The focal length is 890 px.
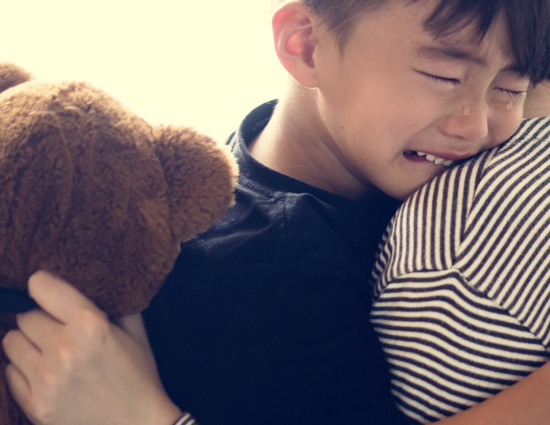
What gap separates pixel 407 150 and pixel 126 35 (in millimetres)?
1644

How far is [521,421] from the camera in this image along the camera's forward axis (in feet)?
2.02

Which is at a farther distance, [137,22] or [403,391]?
[137,22]

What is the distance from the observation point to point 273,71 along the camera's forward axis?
2.36 metres

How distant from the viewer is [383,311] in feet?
2.25

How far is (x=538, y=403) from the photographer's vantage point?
2.03 ft

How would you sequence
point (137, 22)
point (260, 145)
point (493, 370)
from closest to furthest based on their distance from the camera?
point (493, 370)
point (260, 145)
point (137, 22)

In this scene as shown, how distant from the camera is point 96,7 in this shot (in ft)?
7.50

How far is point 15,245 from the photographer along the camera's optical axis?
685 mm

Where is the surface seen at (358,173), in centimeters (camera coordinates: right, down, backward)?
(8, -4, -84)

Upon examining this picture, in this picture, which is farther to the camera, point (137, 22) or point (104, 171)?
point (137, 22)

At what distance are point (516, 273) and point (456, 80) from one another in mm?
195

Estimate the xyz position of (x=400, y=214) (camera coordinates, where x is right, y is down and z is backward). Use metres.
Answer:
(0.10, 0.00, -0.70)

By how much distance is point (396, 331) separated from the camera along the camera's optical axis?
67cm

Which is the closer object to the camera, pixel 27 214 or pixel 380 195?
pixel 27 214

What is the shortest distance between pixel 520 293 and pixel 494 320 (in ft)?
0.09

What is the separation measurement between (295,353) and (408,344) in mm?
84

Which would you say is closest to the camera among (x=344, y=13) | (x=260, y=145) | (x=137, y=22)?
(x=344, y=13)

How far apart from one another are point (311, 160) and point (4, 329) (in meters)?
0.31

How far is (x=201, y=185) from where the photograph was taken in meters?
0.70

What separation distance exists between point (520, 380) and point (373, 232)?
203mm

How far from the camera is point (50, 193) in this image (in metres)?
0.68

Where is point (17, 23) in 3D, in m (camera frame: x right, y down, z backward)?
(-0.62, -0.47, -2.29)
